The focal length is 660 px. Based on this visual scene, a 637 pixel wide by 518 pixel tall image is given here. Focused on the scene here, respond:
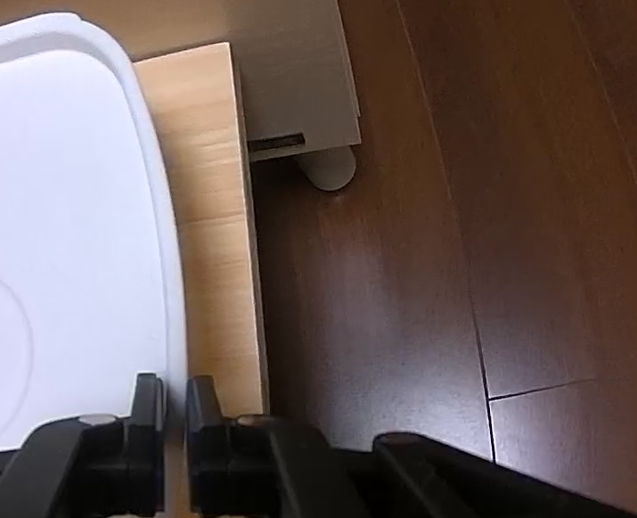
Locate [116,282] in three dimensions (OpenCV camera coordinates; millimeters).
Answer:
(-47, 6, 147)

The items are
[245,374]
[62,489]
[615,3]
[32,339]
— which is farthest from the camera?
[615,3]

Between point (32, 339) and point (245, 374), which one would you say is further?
point (245, 374)

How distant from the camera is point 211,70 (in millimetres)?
275

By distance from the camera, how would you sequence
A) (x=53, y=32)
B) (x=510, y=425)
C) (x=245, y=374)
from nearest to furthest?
(x=53, y=32) < (x=245, y=374) < (x=510, y=425)

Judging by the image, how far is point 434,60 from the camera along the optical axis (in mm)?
521

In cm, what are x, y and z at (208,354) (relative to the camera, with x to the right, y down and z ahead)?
(-4.1, 3.6, 24.6)

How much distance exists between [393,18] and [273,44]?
11.51 inches

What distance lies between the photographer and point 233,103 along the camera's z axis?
0.271 meters

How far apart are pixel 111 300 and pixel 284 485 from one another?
0.083 m

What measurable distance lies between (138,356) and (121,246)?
0.091 feet

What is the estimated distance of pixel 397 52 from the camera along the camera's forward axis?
52.8 centimetres

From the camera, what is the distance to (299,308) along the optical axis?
47.3cm

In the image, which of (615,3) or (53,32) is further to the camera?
(615,3)

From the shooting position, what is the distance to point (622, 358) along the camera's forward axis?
429 millimetres

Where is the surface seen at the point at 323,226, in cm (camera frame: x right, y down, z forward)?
(0.4, -2.4, 48.9)

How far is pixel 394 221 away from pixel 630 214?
0.183 metres

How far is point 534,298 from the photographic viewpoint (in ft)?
1.486

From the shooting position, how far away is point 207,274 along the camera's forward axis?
25.4 centimetres

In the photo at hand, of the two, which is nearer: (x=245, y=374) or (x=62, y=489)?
(x=62, y=489)

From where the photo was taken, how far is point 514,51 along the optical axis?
512 mm

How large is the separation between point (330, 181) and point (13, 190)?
335 mm

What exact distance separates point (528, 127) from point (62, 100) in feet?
1.321
